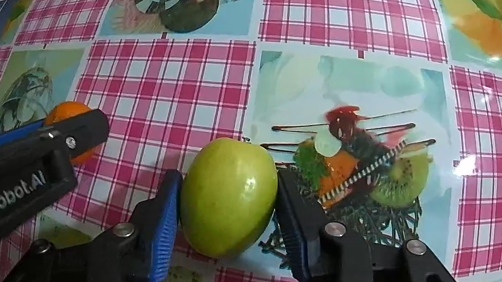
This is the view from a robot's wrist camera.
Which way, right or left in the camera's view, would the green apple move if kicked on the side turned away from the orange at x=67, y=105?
left
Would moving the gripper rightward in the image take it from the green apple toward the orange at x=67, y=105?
no
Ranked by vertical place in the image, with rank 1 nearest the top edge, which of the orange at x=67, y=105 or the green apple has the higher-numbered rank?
the green apple
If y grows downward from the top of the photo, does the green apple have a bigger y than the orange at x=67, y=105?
yes
